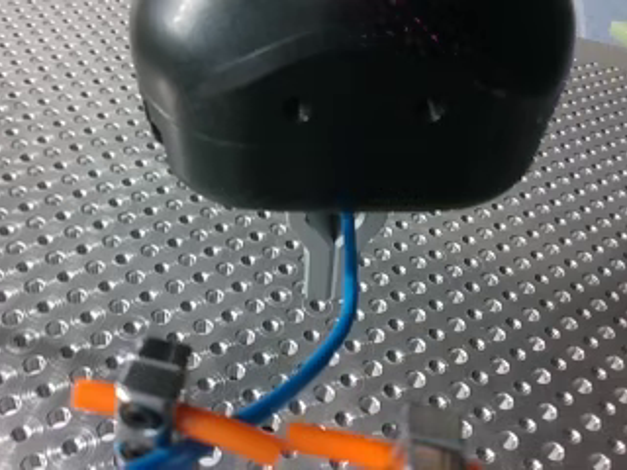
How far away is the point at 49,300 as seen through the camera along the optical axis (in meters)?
0.27

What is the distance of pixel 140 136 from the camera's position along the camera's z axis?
381 millimetres

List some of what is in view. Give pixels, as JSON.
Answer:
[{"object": "blue cable", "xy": [343, 314]}]

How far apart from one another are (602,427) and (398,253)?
0.424 feet

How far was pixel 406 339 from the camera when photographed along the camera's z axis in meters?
0.29

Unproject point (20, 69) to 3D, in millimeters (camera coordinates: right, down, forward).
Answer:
(-206, -116, 413)

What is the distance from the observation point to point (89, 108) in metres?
0.39

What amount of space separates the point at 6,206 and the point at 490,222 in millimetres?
281

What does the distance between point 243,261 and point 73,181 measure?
0.367 ft

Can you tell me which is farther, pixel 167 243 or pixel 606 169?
pixel 606 169

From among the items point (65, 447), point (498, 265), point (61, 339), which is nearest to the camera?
point (65, 447)

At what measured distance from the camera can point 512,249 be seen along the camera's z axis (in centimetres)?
36.1

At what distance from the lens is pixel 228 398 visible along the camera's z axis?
9.76 inches

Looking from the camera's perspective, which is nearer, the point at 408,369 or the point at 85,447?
the point at 85,447

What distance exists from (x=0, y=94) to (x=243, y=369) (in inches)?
10.30

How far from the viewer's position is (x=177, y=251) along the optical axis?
1.007ft

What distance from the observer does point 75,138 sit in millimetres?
363

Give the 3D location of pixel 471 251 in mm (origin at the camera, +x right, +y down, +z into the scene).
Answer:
(92, 10, 352)
